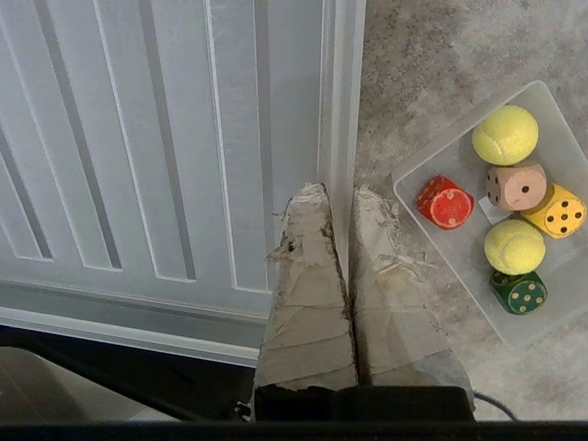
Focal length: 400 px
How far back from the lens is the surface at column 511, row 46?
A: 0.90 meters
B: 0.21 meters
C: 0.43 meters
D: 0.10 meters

C: 0.43 meters

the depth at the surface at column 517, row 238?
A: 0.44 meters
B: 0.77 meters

A: 0.44 meters

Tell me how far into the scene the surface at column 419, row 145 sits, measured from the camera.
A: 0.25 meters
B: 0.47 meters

B: 0.47 meters

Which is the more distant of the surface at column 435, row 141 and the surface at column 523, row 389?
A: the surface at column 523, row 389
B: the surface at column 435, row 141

A: the surface at column 523, row 389

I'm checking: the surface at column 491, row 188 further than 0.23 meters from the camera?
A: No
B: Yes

B: Yes

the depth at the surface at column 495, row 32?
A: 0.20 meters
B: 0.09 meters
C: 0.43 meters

C: 0.43 meters

